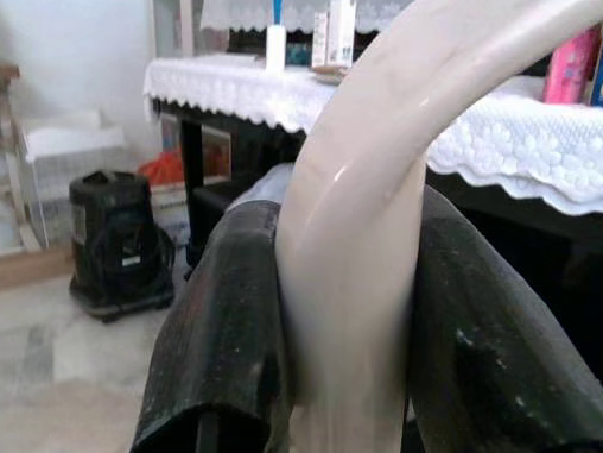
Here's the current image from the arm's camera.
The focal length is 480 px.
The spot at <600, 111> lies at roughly 616 millimeters from the camera.
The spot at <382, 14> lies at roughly 1068 millimeters from the camera.
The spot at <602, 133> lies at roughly 590 millimeters from the camera.
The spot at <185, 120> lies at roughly 1419 millimeters from the camera.
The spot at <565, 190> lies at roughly 625 millimeters from the camera.
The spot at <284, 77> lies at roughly 988 millimeters from the camera.
